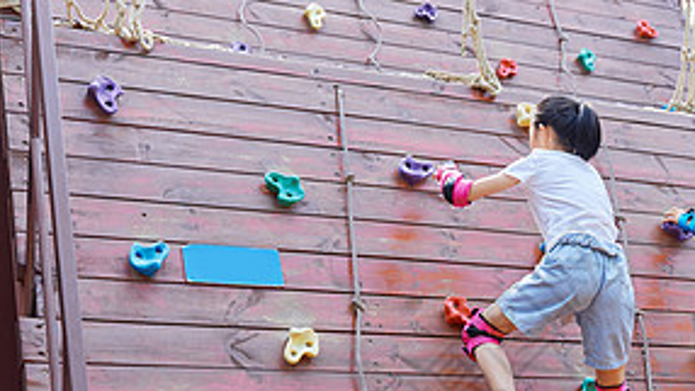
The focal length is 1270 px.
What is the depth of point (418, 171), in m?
3.762
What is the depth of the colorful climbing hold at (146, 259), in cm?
320.9
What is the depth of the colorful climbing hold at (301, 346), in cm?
328.9
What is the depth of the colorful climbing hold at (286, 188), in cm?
351.0
